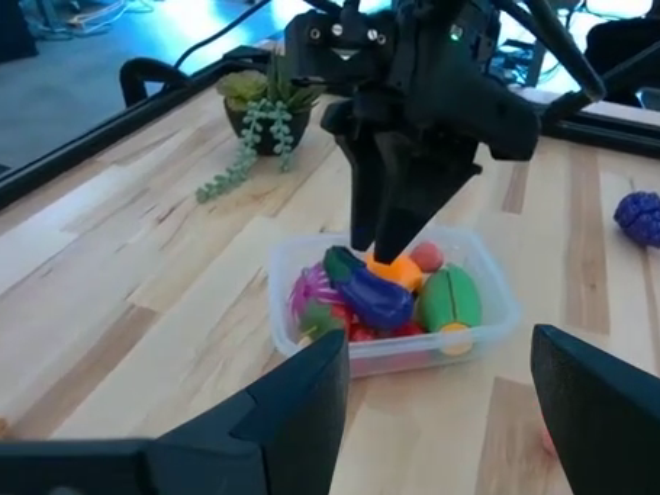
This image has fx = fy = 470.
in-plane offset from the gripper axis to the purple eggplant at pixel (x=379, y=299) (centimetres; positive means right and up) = [-2, -8]
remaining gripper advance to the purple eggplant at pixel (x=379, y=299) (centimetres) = 20
